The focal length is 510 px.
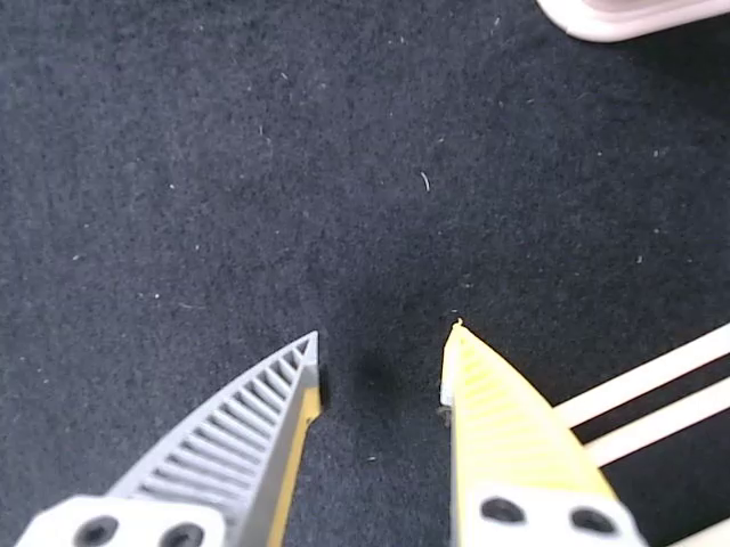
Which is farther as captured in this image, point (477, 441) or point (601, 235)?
point (601, 235)

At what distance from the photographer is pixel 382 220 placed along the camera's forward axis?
0.453 ft

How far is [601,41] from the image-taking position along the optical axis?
0.131m

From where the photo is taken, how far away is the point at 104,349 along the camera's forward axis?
145 mm

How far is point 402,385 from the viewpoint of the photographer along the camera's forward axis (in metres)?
0.138

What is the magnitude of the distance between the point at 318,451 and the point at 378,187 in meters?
0.073

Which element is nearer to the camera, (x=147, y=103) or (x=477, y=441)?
(x=477, y=441)

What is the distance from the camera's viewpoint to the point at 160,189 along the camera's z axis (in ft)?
0.472

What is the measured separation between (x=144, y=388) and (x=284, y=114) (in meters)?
0.085

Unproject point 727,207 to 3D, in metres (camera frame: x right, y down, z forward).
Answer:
(0.092, -0.017, 0.130)

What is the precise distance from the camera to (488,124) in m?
0.135

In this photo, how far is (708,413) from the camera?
5.12 inches

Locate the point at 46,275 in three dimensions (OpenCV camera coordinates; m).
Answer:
(-0.090, 0.000, 0.148)

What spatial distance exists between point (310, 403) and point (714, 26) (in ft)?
0.451

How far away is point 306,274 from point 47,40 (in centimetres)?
10.1

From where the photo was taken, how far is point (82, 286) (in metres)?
0.146

